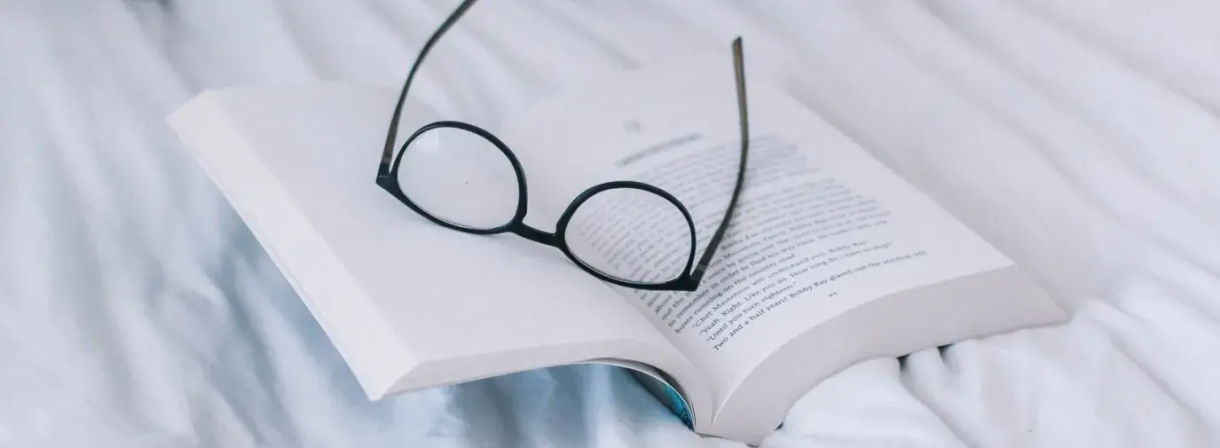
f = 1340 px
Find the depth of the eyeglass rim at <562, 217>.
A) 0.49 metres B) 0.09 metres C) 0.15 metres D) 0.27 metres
A) 0.49 metres
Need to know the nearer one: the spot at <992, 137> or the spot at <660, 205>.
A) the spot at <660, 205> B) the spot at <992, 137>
A) the spot at <660, 205>
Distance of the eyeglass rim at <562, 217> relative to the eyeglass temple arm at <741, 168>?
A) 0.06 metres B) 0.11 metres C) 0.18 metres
B) 0.11 metres
